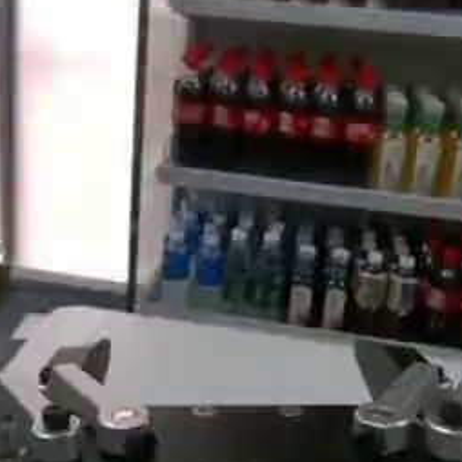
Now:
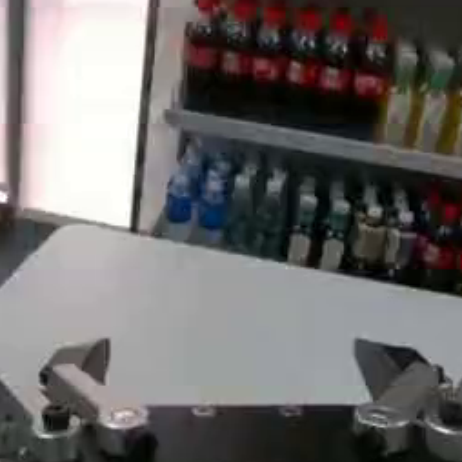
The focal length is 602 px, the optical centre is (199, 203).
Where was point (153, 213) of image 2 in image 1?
[150, 270]
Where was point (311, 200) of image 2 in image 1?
[310, 250]
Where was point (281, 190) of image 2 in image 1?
[278, 241]
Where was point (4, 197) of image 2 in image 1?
out of view
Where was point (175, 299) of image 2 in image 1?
[176, 388]
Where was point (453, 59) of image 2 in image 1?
[443, 102]
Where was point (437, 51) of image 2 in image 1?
[426, 95]
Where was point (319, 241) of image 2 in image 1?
[320, 290]
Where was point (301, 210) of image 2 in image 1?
[300, 260]
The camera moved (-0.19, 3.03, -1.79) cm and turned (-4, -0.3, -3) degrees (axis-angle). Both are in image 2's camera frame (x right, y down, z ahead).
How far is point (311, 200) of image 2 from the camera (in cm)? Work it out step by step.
Match in image 1: (310, 250)
Lens distortion: small
With the camera's turn undone = (310, 250) rotated by (4, 0.3, 3) degrees = (311, 214)
Parallax in y = 214 - 200 = 14 px
Pixels from centre = 214 - 203 = 11 px
Depth = (focal length × move down - pixels from centre × move ahead) / parallax = (602 × 3.03 - 11 × (-1.79)) / 14 = (1824.06 - (-19.69)) / 14 = 1843.75 / 14 = 131.7 cm
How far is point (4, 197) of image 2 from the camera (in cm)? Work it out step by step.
Match in image 1: out of view, so can't triangulate
Depth ≈ 219.4 cm
